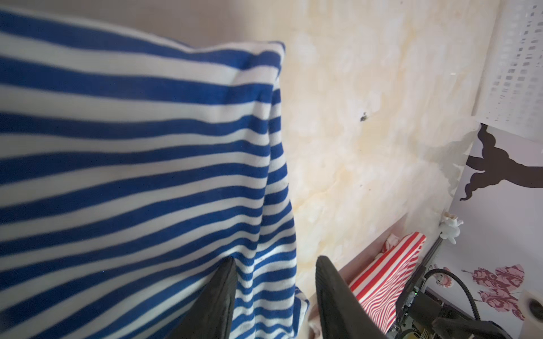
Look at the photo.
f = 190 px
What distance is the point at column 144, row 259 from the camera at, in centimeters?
Estimated at 6.7 centimeters.
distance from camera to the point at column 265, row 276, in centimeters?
Depth: 10.2 centimeters.
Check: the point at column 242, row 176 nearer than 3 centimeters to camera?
No
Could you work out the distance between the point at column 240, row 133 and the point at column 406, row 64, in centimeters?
Looks like 17.3 centimeters.
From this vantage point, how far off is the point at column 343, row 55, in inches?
About 4.5 inches from the camera.
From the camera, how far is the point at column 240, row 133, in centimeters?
It's roughly 7.5 centimeters from the lens.
